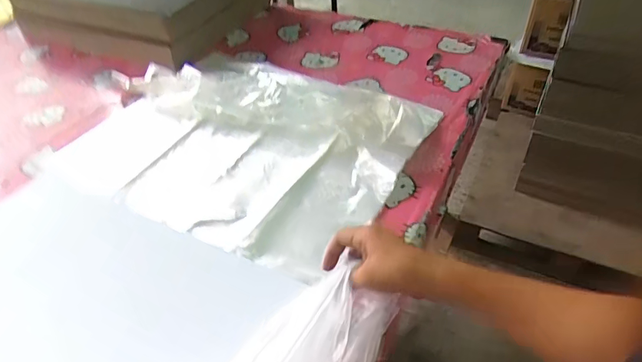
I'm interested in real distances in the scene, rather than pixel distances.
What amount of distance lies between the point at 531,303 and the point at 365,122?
39.7 centimetres

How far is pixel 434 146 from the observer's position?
2.281ft

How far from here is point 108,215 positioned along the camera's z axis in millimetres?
655

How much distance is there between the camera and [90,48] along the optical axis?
1.05 metres

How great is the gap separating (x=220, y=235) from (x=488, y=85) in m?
0.56

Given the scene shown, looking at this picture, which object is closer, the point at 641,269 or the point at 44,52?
the point at 44,52

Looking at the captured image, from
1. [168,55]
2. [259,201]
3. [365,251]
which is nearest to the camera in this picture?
[365,251]

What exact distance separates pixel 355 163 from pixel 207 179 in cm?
23.2

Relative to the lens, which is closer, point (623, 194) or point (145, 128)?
point (145, 128)

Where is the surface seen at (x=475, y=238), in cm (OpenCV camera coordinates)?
(52.8, 19.7, 152.0)

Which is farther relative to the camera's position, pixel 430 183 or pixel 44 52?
pixel 44 52

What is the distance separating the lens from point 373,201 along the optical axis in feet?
2.05

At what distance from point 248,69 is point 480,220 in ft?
3.27

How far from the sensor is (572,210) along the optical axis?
1467 mm

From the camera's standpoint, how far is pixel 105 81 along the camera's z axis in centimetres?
95.6

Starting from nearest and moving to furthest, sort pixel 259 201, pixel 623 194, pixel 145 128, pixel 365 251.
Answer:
pixel 365 251 → pixel 259 201 → pixel 145 128 → pixel 623 194

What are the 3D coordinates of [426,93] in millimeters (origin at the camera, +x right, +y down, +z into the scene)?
(197, -164, 832)

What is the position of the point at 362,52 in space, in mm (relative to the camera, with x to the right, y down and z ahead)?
(96, -298, 1030)

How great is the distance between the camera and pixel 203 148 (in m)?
0.76

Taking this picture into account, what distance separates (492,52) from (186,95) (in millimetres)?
622

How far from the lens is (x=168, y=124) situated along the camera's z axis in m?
0.82

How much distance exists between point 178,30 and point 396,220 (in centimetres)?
91.7

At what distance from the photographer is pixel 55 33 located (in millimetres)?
1066
